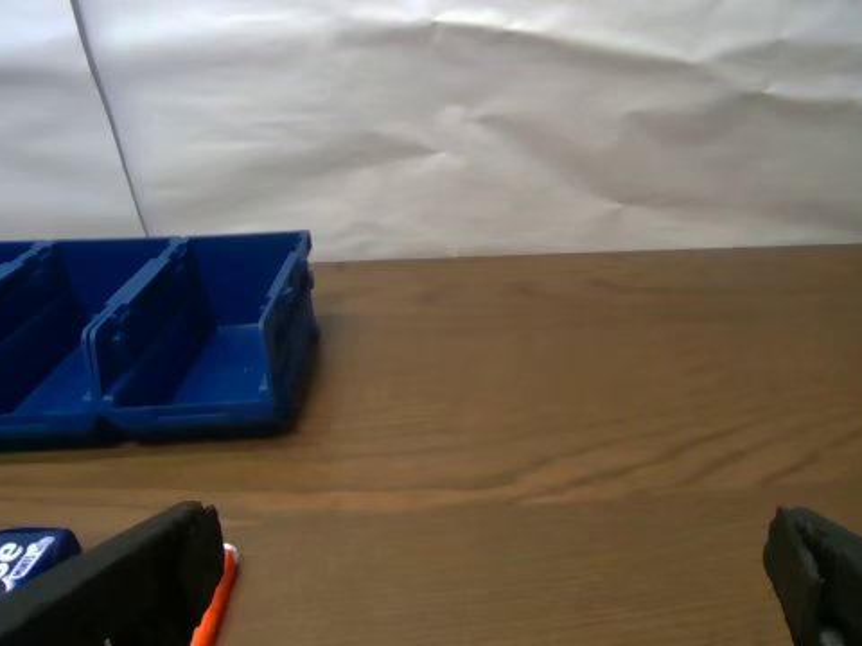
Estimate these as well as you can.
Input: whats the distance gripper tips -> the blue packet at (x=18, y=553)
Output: About 279 mm.
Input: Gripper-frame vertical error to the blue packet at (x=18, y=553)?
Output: Down 139 mm.
